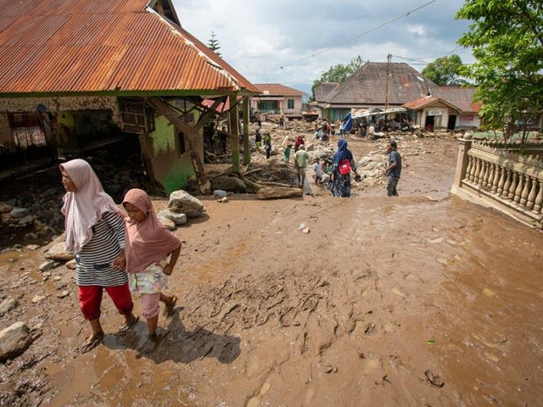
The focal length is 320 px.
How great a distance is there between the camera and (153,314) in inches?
118

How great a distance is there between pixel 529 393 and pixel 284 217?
423cm

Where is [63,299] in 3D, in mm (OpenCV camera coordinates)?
(-2451, 1134, 3839)

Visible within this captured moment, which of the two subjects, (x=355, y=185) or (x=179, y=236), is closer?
(x=179, y=236)

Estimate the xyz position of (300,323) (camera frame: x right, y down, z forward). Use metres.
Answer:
(0.29, 1.19, 3.19)

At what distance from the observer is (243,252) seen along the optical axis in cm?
474

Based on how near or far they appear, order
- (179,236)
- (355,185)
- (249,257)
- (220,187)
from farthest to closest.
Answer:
(355,185)
(220,187)
(179,236)
(249,257)

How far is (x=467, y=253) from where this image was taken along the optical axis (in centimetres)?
450

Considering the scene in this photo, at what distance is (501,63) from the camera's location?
5.70m

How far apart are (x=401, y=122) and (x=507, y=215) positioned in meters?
29.0

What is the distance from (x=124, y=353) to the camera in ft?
9.81

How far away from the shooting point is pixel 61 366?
289 cm

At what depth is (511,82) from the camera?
19.1 feet

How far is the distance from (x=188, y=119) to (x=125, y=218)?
825cm

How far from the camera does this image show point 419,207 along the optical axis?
21.5ft

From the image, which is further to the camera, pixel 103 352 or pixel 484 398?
pixel 103 352

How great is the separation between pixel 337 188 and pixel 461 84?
3.45m

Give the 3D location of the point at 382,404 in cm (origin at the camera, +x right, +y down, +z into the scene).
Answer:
(81, 147, 236)

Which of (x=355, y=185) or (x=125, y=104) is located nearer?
(x=125, y=104)

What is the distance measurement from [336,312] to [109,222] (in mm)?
2349

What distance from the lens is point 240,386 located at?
2.59 m

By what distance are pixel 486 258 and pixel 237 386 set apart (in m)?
3.72

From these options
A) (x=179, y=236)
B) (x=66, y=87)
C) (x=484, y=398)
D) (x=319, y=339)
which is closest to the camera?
(x=484, y=398)
